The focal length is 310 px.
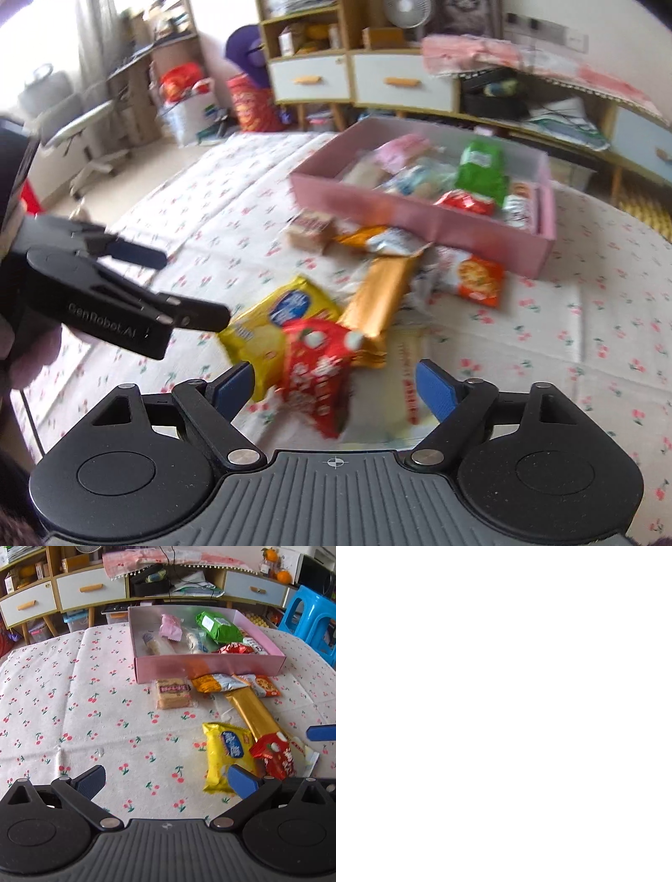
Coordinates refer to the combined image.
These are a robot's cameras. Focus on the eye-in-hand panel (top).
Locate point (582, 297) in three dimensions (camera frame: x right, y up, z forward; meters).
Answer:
(0.214, -0.006, 0.213)

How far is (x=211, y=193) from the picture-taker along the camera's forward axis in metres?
0.39

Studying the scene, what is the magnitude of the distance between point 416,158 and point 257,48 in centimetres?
123.6

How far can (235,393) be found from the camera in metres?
0.10

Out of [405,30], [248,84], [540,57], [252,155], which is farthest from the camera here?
[248,84]

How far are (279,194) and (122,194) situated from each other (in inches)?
60.36

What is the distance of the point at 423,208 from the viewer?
0.812ft

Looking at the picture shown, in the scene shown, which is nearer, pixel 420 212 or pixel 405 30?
pixel 420 212

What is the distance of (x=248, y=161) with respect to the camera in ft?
1.46

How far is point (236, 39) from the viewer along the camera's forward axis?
1014mm

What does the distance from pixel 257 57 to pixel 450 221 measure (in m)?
1.35

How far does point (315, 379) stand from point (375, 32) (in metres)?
1.12

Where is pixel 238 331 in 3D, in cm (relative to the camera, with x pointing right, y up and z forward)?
(-6.5, -2.8, 19.9)

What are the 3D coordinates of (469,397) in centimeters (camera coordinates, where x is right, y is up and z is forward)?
(3.8, -3.1, 8.0)

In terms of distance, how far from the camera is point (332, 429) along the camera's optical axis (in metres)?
0.16

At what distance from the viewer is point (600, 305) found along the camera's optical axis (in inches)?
8.01

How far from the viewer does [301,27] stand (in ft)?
3.18

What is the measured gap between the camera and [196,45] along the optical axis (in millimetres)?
1388

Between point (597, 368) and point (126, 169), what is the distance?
2.35m

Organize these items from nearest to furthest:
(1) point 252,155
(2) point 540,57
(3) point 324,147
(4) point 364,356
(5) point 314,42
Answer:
(4) point 364,356, (3) point 324,147, (1) point 252,155, (2) point 540,57, (5) point 314,42

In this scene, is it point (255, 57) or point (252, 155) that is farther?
point (255, 57)

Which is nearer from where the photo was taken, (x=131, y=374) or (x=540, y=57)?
(x=131, y=374)

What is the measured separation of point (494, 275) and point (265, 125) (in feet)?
4.84
